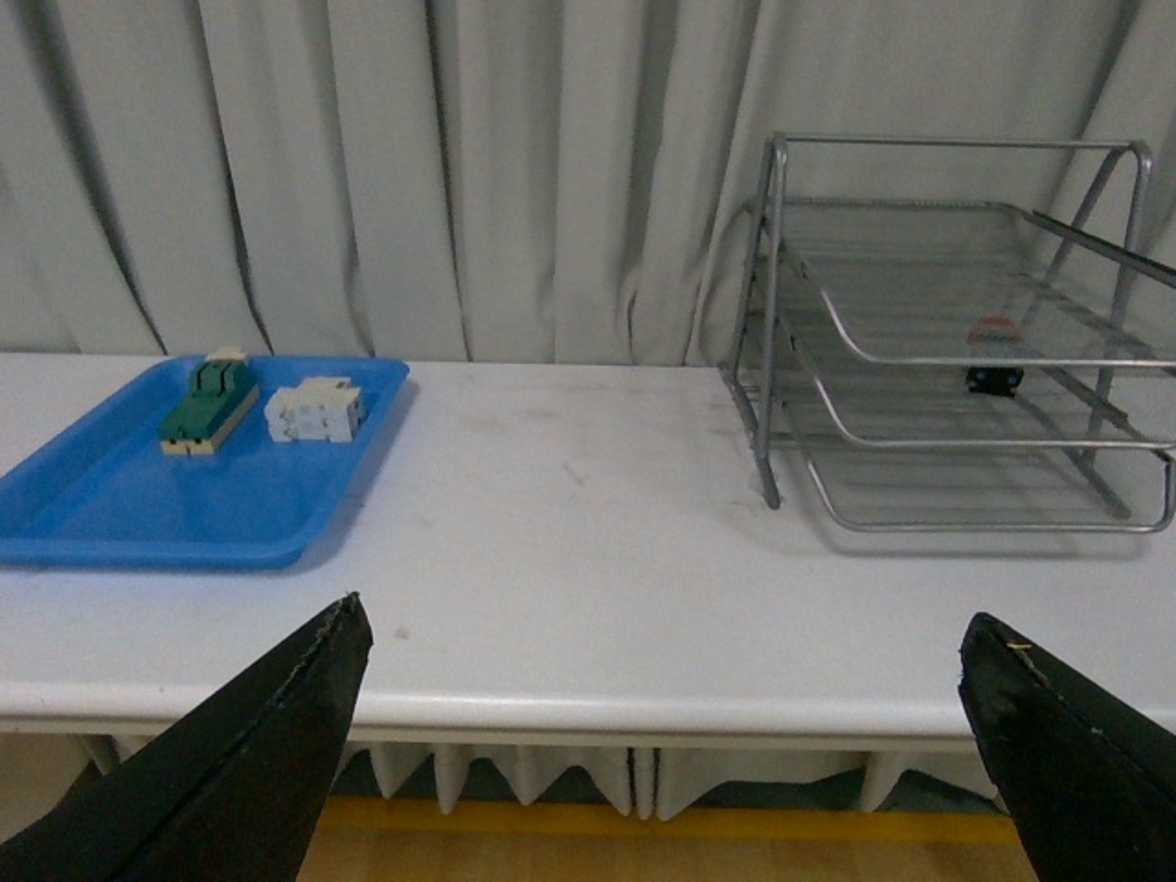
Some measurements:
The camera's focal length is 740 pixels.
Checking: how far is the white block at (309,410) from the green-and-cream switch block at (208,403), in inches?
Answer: 3.9 in or so.
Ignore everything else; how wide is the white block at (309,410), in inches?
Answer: Maybe 3.3 in.
